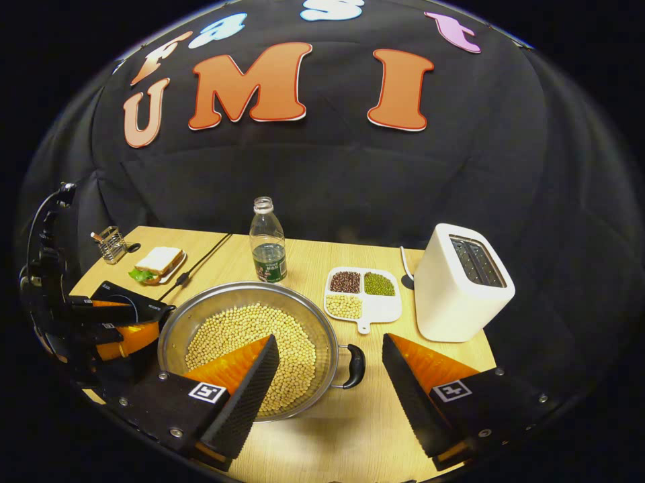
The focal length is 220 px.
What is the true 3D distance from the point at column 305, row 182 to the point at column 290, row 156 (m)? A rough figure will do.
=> 0.10 m
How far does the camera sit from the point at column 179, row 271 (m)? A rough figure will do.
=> 0.48 m
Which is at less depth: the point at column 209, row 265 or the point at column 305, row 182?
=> the point at column 209, row 265
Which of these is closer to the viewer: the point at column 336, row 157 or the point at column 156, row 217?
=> the point at column 336, row 157
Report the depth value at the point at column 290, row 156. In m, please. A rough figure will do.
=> 0.59 m
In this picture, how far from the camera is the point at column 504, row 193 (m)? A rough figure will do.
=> 0.54 m
